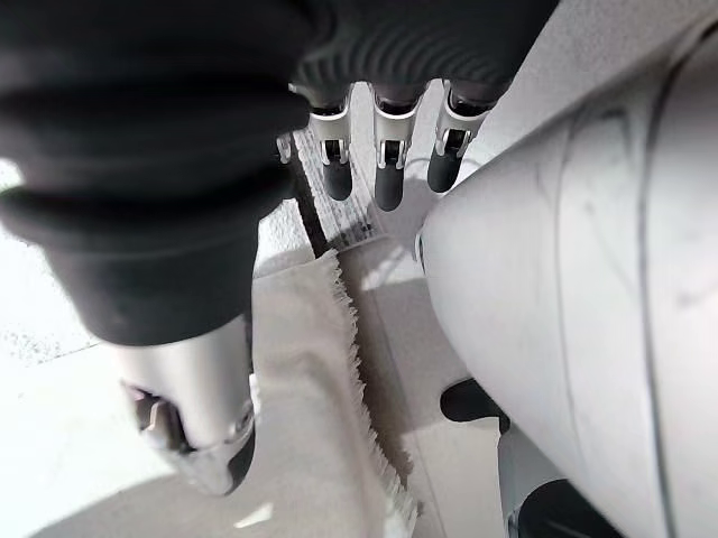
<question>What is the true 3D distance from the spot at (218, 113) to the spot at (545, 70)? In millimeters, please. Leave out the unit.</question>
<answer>702</answer>
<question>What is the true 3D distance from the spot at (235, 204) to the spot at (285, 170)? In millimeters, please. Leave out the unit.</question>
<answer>17</answer>
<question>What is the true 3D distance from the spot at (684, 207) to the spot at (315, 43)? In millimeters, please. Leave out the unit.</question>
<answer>83</answer>
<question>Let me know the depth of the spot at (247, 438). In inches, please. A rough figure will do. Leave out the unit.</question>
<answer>5</answer>
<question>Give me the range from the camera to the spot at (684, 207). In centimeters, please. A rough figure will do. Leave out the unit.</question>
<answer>7</answer>
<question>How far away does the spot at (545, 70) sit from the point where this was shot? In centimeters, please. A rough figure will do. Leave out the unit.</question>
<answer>58</answer>
